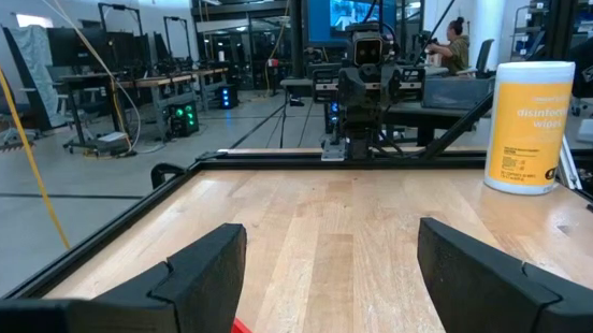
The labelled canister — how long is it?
Approx. 21.0 cm
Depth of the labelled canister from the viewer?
Approx. 52.9 cm
